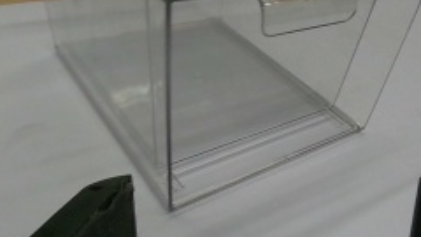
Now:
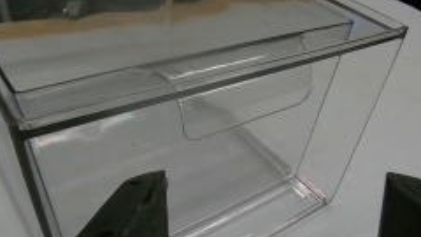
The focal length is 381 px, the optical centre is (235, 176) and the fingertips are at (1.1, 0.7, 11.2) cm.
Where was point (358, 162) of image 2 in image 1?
[387, 103]
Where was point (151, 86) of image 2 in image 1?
out of view
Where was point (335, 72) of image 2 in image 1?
out of view
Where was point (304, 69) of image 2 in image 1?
out of view
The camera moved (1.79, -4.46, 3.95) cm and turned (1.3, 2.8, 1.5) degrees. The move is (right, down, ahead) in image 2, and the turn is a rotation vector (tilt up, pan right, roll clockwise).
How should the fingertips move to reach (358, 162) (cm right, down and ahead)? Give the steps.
Same point in image 1: (387, 103)
Lens distortion: small
Corrected for the turn = (387, 103) rotated by (-1.3, -2.8, -1.5) degrees = (363, 110)
Shift in y = 110 - 162 = -52 px
Pixels from centre = 110 - 176 = -66 px
Depth = (focal length · move down - pixels from centre · move ahead) / shift = (381 · (-4.46) - (-66) · 3.95) / (-52) = (-1699.26 - (-260.7)) / (-52) = -1438.56 / (-52) = 27.7 cm
Right of the camera = (x - centre x) · depth / focal length = (358 - 235) · 27.7 / 381 = 8.9 cm
Down from the camera = (y - centre y) · depth / focal length = (162 - 176) · 27.7 / 381 = -1.0 cm
From the fingertips = (right, down, depth) - fingertips = (8.9, -1.0, 27.7) - (1.1, 0.7, 11.2) = (7.8, -1.7, 16.5) cm
Between the fingers? no
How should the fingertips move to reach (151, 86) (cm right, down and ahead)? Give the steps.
Same point in image 1: out of view, so can't triangulate
Depth by eye ≈ 9.9 cm
Right of the camera = (x - centre x) · depth / focal length = (151 - 235) · 9.9 / 381 = -2.2 cm
Down from the camera = (y - centre y) · depth / focal length = (86 - 176) · 9.9 / 381 = -2.3 cm
From the fingertips = (right, down, depth) - fingertips = (-2.2, -2.3, 9.9) - (1.1, 0.7, 11.2) = (-3.3, -3.0, -1.3) cm
Between the fingers? no
